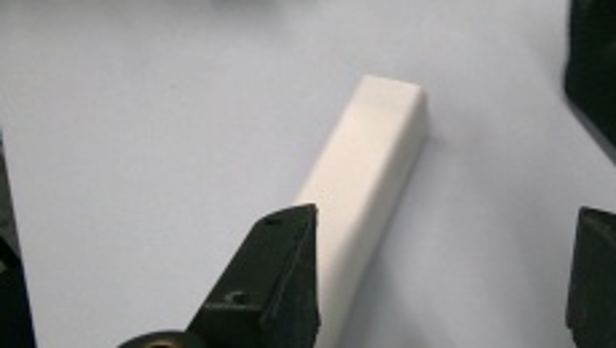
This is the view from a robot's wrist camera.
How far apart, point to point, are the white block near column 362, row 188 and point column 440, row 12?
roughly 9.2 centimetres
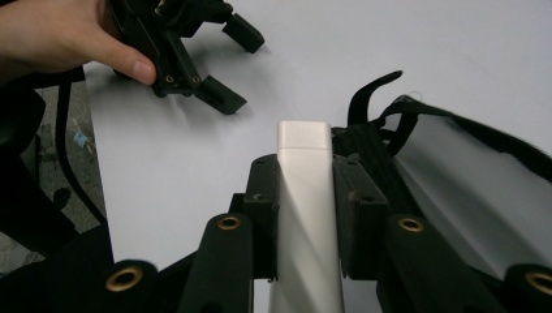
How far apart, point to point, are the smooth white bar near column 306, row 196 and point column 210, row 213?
roughly 13.1 centimetres
